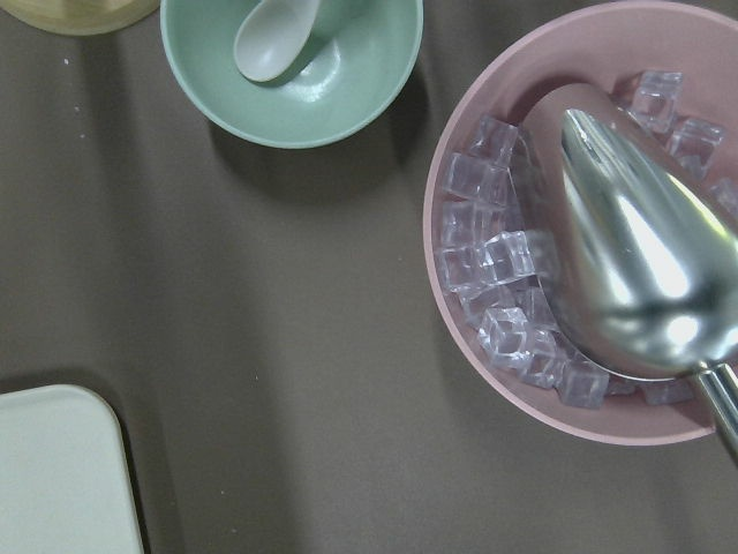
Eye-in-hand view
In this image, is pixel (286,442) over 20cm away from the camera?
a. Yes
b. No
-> a. Yes
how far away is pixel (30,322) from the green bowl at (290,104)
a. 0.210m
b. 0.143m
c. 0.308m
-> a. 0.210m
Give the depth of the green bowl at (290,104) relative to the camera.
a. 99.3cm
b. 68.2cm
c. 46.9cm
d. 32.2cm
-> d. 32.2cm
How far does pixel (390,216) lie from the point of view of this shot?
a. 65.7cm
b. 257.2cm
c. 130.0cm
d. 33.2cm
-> d. 33.2cm
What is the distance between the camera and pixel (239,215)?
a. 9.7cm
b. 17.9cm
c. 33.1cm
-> c. 33.1cm
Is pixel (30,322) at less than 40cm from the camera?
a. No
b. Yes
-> b. Yes
